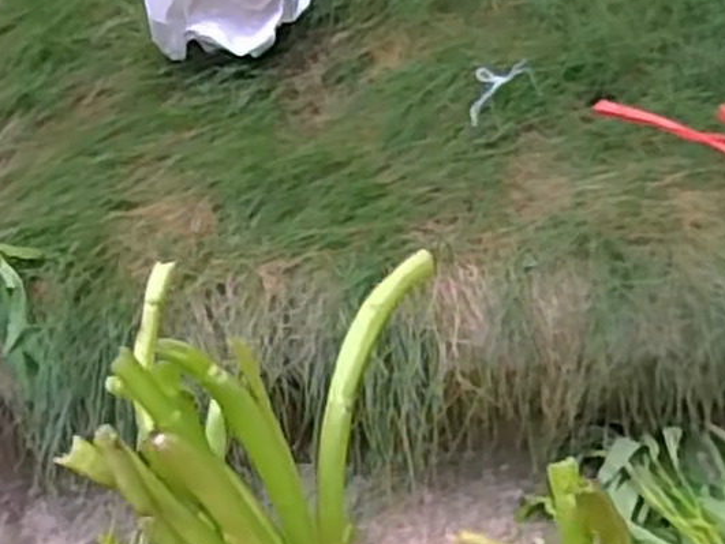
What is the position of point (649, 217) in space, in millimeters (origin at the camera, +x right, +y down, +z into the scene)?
(237, -45, 809)

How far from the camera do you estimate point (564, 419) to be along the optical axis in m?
0.803

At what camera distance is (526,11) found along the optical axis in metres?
1.068

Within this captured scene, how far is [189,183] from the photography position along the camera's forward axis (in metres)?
0.969

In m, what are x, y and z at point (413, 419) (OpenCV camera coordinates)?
(0.039, 0.116, 0.760)

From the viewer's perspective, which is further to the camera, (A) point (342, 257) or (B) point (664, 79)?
(B) point (664, 79)

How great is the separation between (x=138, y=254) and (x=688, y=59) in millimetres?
576

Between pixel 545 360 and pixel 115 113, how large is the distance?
1.742 feet

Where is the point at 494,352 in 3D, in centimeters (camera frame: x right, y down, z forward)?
(10.4, 6.4, 76.7)

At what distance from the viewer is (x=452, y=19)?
105.1cm

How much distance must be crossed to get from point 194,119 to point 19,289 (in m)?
0.289

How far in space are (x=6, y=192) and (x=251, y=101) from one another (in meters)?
0.262

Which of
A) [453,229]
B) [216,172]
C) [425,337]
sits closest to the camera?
[425,337]

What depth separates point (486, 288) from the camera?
0.803m

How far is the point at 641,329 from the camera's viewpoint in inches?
29.84

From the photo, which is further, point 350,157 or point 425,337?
point 350,157

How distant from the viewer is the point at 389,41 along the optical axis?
105.0cm

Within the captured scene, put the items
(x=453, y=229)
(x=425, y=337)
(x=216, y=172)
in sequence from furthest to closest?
(x=216, y=172) → (x=453, y=229) → (x=425, y=337)

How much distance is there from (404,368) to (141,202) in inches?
13.37

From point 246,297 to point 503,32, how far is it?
476 millimetres

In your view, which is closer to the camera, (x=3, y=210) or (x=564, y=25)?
(x=3, y=210)

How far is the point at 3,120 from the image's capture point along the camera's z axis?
1.027 meters

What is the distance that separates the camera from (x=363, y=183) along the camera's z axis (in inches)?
35.85
